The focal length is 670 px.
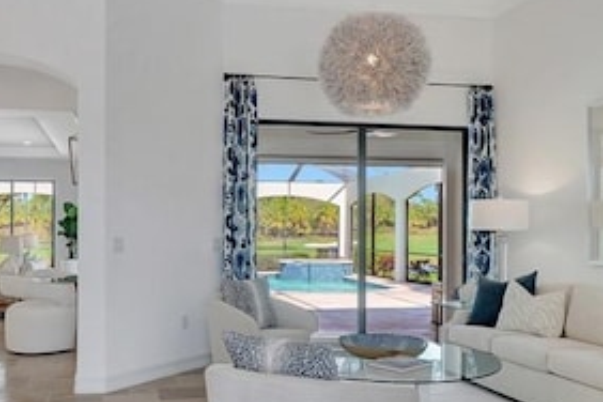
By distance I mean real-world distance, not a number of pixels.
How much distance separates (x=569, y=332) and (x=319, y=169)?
3061mm

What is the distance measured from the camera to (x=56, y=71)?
5.17 m

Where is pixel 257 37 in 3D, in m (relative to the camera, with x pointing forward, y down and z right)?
(6.77, -1.63, -0.46)

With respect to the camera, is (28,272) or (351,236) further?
(28,272)

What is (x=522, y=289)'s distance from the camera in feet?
19.0

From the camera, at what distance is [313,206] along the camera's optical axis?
739 cm

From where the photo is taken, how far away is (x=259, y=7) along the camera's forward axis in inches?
267

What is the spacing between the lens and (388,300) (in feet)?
25.0

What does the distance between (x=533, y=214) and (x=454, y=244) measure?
1.16m

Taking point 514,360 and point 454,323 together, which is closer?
point 514,360

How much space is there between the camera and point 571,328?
17.7ft

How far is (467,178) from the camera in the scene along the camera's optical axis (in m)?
7.49

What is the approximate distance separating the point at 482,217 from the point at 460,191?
1.12 m

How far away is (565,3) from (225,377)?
209 inches

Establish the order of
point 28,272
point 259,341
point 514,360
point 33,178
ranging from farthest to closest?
point 33,178, point 28,272, point 514,360, point 259,341

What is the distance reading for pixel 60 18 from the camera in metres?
5.16

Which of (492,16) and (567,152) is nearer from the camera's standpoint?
(567,152)

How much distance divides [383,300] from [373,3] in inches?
126

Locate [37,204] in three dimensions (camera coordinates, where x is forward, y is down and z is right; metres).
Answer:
(13.87, 0.07, -5.71)

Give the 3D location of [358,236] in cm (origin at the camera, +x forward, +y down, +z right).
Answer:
(736, 40, 60)

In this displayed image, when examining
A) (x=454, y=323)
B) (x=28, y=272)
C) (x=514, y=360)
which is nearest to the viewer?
(x=514, y=360)

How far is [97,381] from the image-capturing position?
16.6 feet

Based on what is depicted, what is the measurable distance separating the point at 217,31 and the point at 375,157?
2211 millimetres
